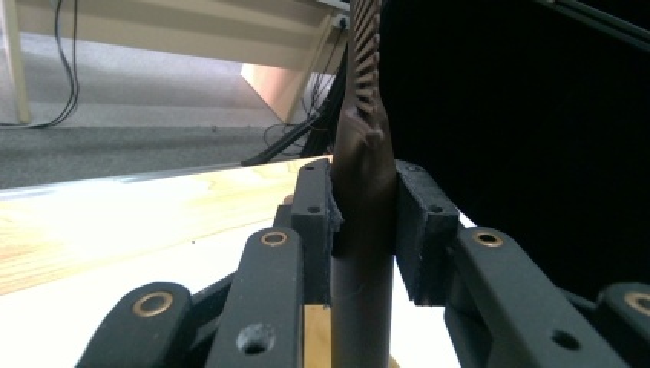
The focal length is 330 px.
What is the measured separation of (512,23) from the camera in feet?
3.300

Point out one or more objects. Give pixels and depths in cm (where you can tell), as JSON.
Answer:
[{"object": "teeth", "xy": [367, 46]}, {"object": "handle", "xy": [364, 230], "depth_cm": 9.2}]

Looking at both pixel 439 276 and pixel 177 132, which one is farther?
pixel 177 132

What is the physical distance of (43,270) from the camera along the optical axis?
0.800 feet

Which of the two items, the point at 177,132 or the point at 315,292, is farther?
the point at 177,132

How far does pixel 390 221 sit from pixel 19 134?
152.7cm

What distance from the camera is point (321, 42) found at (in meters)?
1.692

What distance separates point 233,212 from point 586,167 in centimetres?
104.6

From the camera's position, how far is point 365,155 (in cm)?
8.8

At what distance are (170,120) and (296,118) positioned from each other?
70.5cm

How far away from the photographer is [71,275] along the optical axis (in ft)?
0.816

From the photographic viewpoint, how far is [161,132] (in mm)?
1452

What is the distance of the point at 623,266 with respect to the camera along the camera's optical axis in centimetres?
93.4

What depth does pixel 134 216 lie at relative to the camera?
0.309 meters

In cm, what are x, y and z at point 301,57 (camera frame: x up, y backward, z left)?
(65.5, -171.6, 12.4)

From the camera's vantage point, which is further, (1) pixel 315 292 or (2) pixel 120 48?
(2) pixel 120 48

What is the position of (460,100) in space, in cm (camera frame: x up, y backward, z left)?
(29.8, -117.7, -48.0)

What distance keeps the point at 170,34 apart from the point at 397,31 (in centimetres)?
87.6
